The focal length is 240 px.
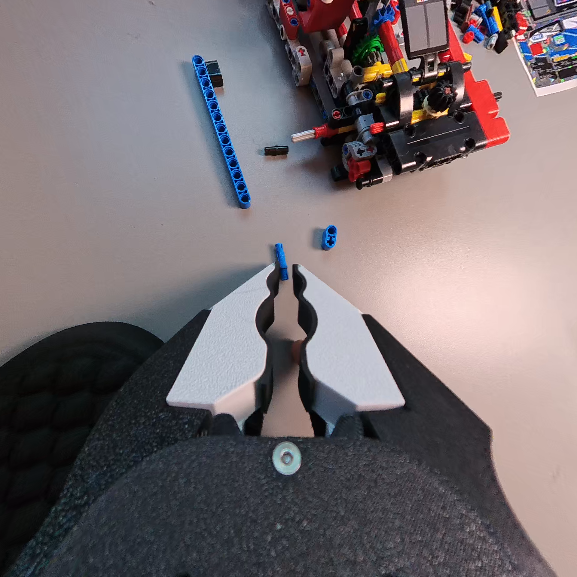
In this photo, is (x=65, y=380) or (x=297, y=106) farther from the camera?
(x=297, y=106)

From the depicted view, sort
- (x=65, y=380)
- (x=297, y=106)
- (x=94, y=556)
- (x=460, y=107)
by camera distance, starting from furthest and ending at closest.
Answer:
(x=297, y=106) → (x=460, y=107) → (x=65, y=380) → (x=94, y=556)

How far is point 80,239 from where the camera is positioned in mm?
142

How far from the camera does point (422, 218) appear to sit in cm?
17.9

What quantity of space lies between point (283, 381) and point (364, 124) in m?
0.166

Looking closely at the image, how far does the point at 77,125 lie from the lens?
0.148m

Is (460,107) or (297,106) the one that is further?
(297,106)

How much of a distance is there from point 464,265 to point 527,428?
0.124 meters

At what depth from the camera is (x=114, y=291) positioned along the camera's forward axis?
142 mm

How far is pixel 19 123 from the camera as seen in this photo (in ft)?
0.469

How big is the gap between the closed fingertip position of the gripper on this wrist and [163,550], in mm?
129

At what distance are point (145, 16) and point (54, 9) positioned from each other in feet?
0.175

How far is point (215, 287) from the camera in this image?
0.151 meters

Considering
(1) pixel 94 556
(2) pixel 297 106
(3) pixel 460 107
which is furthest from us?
(2) pixel 297 106

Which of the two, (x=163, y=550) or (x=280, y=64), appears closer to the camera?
(x=163, y=550)

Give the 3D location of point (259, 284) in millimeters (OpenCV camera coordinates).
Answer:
(-13, -2, 112)

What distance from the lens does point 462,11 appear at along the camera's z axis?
20.1 cm

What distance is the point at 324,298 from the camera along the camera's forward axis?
0.104 metres

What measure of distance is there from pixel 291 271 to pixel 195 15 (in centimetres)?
19.0

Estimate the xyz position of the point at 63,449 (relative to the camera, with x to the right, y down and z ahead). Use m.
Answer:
(-0.104, 0.075, 0.112)

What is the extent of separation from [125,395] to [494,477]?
0.088 m

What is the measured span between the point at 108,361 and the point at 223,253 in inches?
3.26

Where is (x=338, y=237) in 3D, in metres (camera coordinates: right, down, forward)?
(0.035, -0.035, 0.167)

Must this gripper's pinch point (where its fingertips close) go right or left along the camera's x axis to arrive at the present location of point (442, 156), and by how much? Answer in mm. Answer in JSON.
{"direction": "right", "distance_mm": 83}

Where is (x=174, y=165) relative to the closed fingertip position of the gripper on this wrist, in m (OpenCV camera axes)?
(-0.073, -0.064, 0.002)

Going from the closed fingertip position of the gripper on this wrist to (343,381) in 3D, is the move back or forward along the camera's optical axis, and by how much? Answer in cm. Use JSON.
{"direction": "back", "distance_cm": 8.3}

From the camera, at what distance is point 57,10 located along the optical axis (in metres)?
0.153
